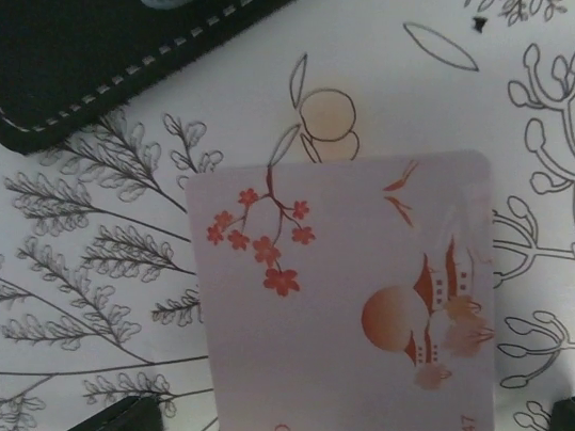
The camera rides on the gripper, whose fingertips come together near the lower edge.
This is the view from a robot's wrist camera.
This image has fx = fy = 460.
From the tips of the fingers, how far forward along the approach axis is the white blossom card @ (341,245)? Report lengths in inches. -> 0.2 inches
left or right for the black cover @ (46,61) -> left
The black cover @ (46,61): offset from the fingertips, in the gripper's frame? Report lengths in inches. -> left 2.0 inches, then up 2.7 inches, then forward 0.3 inches
